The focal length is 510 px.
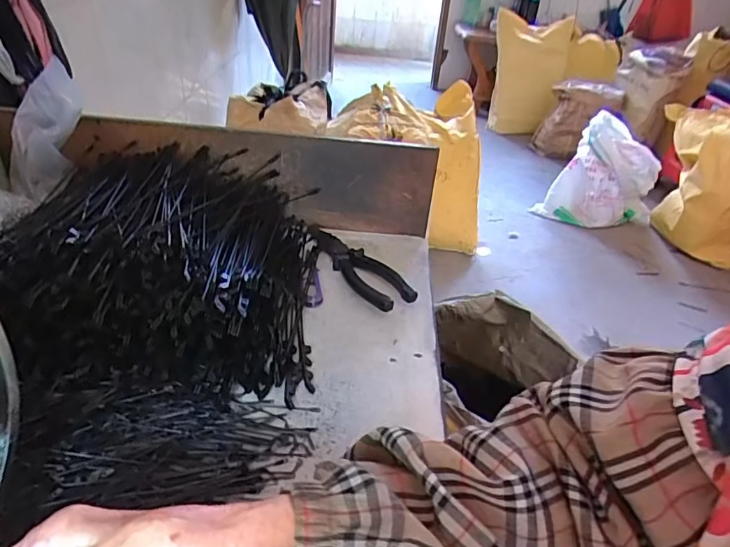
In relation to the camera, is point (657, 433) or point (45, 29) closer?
point (657, 433)

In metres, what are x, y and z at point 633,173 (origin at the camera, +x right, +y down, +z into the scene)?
(1.238, -0.462, 2.366)

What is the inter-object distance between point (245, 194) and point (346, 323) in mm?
172

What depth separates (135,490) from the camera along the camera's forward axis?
1.056 ft

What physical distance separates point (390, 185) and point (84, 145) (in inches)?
14.17

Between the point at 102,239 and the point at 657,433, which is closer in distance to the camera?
the point at 657,433

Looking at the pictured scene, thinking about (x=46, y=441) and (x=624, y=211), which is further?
(x=624, y=211)

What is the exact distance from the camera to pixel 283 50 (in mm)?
2271

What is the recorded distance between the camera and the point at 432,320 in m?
0.50

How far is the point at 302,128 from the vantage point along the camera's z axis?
4.941ft

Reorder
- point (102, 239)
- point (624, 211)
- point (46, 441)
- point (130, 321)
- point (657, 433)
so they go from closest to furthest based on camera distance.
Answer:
point (657, 433) → point (46, 441) → point (130, 321) → point (102, 239) → point (624, 211)

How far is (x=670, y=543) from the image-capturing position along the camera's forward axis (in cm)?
22.9

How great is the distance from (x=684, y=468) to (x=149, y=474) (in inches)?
11.95

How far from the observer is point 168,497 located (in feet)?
1.06

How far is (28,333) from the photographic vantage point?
38.7cm

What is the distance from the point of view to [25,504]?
1.013ft

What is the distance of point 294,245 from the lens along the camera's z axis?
0.57 m

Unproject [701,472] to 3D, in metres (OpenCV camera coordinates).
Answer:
(0.148, 0.088, 0.227)

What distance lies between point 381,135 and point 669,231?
5.295 ft

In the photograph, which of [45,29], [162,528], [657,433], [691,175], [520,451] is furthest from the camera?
[691,175]

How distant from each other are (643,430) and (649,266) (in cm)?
222.4

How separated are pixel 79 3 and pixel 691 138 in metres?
2.39

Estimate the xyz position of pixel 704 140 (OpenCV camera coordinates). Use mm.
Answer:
(1466, -575, 2218)
